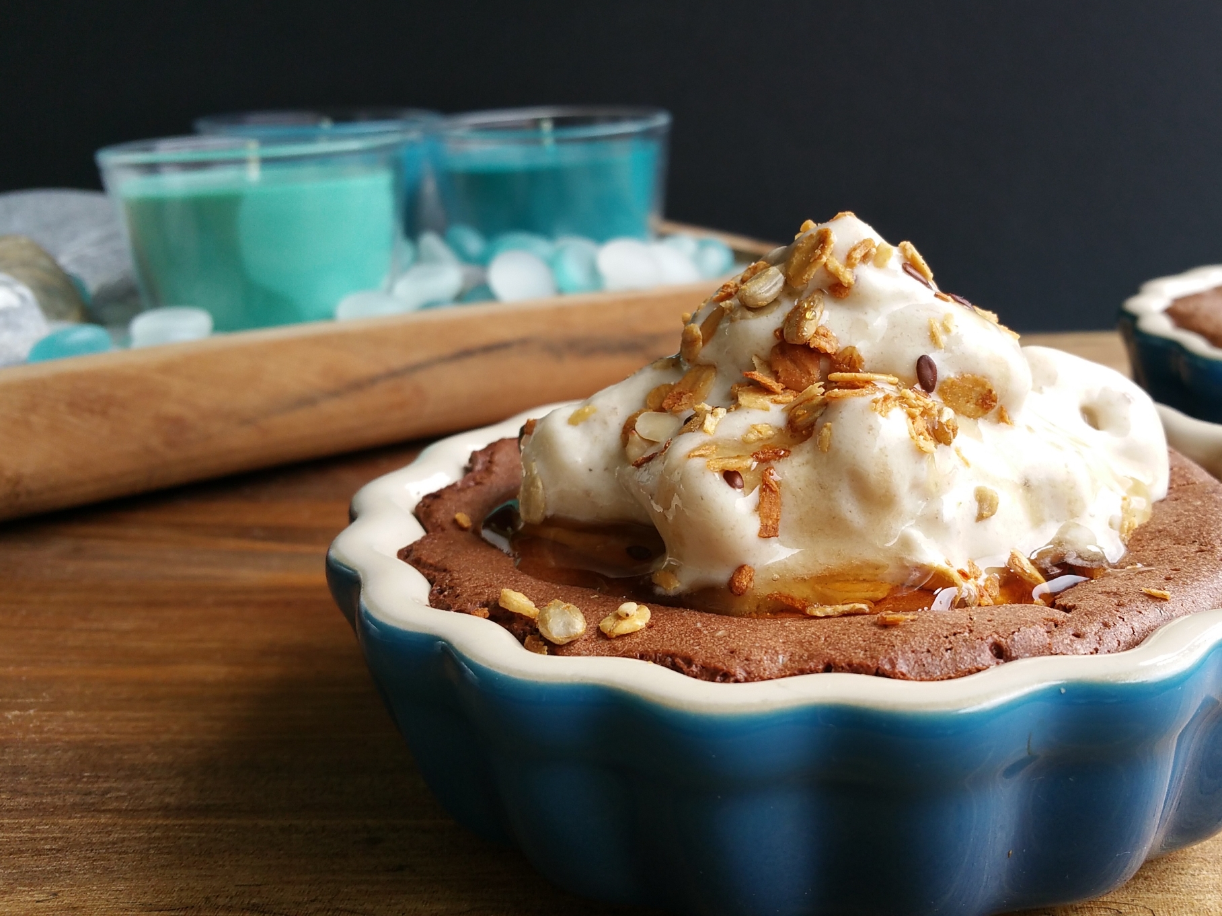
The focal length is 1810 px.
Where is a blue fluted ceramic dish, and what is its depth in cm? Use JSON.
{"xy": [856, 736], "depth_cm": 19.4}
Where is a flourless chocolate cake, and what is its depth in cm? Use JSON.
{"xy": [878, 642], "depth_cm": 20.9}
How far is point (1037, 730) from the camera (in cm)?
19.7
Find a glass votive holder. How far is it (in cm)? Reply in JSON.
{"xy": [259, 223], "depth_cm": 41.4}
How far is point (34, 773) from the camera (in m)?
0.255
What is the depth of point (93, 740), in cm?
26.4
